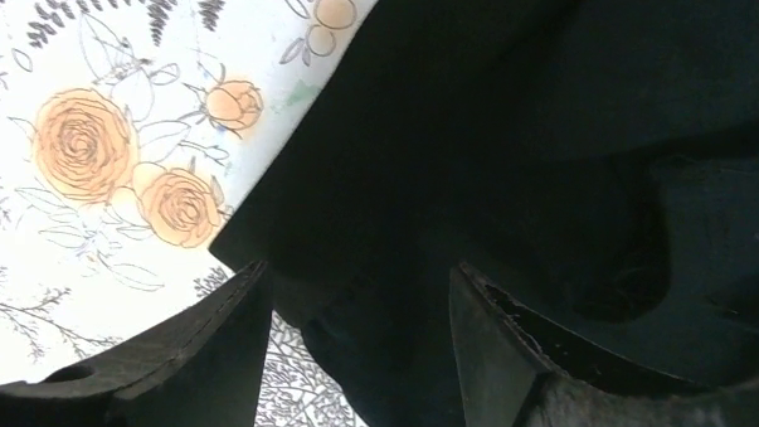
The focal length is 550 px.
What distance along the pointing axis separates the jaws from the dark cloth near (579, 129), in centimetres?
Around 3.2 cm
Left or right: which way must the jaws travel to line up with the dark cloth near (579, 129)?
Right
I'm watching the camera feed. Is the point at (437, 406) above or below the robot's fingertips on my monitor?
Below
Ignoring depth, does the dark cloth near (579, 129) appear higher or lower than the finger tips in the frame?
Higher
